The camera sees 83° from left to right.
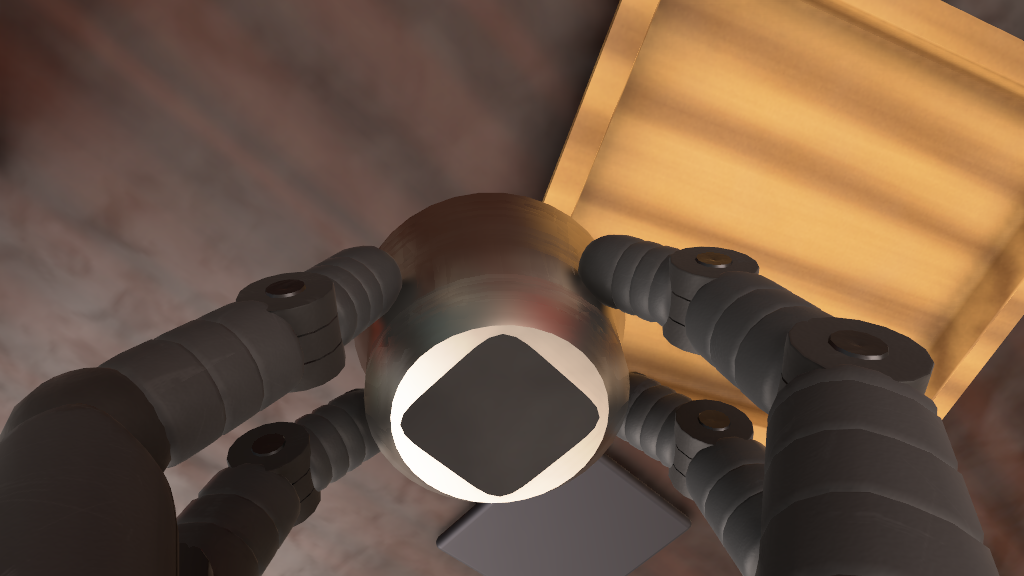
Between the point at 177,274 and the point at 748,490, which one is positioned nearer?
the point at 748,490

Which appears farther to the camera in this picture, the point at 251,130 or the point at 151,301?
the point at 151,301

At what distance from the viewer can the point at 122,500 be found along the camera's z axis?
0.058 metres

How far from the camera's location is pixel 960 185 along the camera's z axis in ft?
1.050

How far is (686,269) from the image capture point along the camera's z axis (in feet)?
0.346

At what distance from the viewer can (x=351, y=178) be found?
0.967ft

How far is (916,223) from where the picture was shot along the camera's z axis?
32.7 cm

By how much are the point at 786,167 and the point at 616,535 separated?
0.264 metres

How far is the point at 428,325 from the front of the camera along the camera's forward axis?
10.9cm

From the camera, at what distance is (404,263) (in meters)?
0.130

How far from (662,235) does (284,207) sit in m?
0.201

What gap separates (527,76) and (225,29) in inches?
5.49

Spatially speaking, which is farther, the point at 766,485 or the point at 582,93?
the point at 582,93

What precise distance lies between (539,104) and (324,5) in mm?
108

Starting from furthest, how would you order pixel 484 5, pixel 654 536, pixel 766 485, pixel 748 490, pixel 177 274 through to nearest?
pixel 654 536 > pixel 177 274 > pixel 484 5 > pixel 748 490 > pixel 766 485

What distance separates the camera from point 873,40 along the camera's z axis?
0.284 m

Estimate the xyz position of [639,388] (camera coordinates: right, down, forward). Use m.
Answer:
(0.030, 0.024, 0.136)

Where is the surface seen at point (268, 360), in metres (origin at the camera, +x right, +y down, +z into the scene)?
(-0.038, 0.011, 0.090)

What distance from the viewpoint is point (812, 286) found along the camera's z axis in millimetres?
339

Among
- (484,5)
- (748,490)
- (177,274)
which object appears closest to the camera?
(748,490)

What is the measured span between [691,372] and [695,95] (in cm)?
16.5

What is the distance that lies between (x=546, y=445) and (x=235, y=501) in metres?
0.060

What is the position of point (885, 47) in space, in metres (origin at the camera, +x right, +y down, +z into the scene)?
(0.184, -0.119, 0.286)
